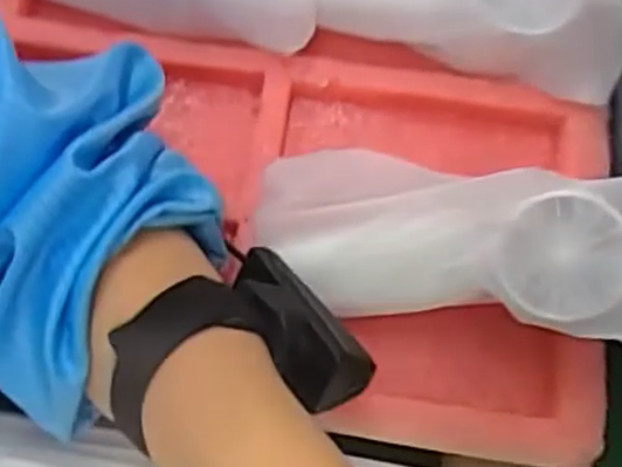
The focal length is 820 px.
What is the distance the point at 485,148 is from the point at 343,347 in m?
0.167

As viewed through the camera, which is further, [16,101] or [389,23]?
[389,23]

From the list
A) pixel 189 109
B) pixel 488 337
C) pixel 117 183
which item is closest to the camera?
pixel 117 183

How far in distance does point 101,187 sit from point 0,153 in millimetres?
39

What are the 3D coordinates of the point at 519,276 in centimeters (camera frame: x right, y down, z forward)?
(8.6, 1.7, 35.8)

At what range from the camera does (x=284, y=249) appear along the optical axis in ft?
1.248

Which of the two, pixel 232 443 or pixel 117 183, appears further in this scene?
pixel 117 183

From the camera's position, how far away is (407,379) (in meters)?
0.396

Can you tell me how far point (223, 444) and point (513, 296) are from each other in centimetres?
15.0

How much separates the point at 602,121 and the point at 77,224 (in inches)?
10.69

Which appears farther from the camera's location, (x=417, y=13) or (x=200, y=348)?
(x=417, y=13)

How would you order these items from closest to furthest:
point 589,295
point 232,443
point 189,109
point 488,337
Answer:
1. point 232,443
2. point 589,295
3. point 488,337
4. point 189,109

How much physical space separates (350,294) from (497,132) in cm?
13.1

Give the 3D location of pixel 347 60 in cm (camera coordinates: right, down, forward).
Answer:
(1.9, -9.1, 43.0)

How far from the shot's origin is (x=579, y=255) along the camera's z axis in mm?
350

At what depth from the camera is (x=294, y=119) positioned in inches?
17.12

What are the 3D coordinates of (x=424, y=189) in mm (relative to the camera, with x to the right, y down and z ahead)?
(50, -20, 375)

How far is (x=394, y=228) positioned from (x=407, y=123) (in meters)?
0.089

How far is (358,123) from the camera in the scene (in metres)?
0.440

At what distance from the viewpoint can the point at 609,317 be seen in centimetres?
35.2

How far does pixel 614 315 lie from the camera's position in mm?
352

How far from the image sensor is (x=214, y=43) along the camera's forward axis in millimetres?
424

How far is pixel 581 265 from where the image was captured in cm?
35.3
